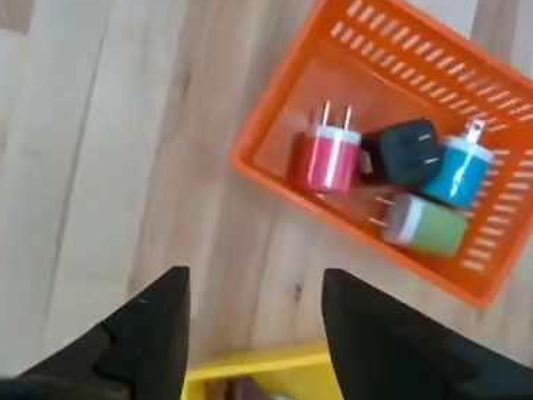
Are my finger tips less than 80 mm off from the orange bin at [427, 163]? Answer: no
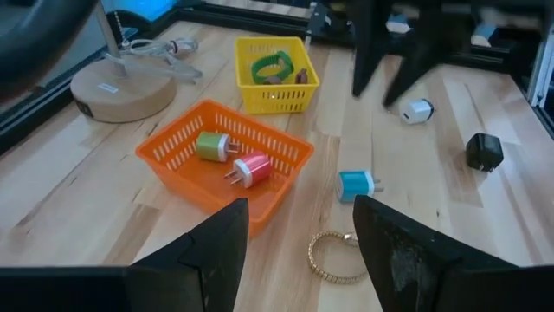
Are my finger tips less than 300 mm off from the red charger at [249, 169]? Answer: yes
